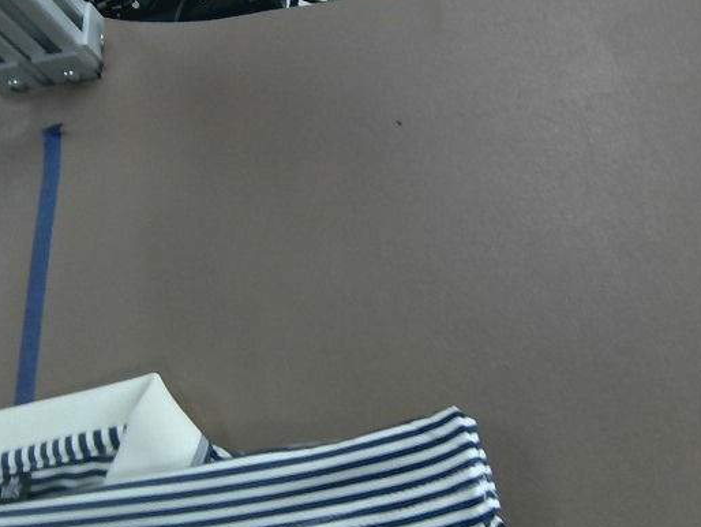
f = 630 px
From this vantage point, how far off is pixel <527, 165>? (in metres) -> Roughly 0.288 metres.
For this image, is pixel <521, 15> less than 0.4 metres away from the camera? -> Yes.
